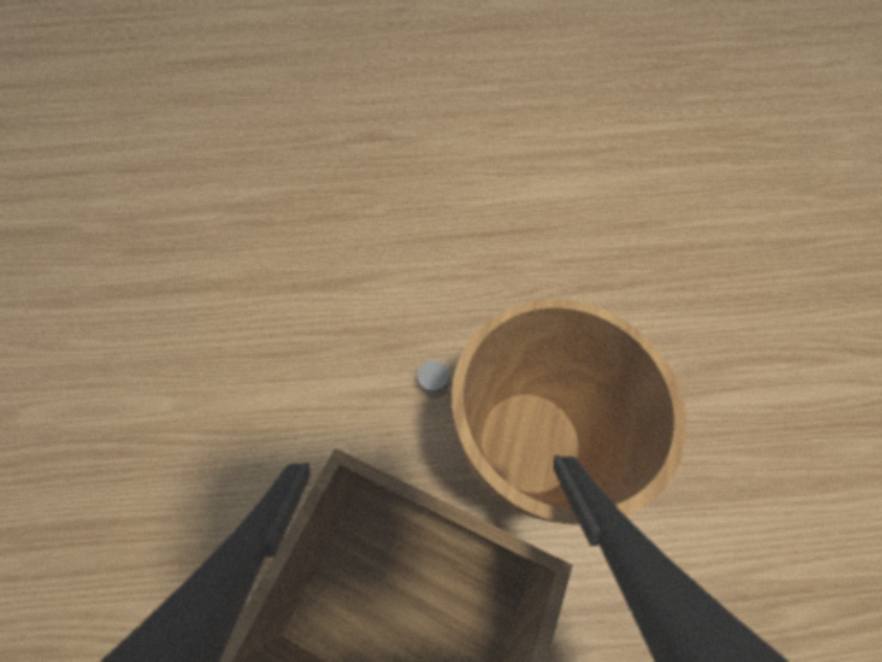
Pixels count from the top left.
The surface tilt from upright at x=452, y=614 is 90°.
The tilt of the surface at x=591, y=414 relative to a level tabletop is 77°.
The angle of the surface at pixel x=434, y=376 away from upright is 89°.
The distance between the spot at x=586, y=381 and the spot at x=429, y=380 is 7.7 cm.
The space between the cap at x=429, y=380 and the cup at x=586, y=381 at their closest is 1.8 cm.
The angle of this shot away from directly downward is 27°.
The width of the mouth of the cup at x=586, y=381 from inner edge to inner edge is 7.1 cm.
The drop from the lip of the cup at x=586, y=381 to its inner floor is 7.5 cm.
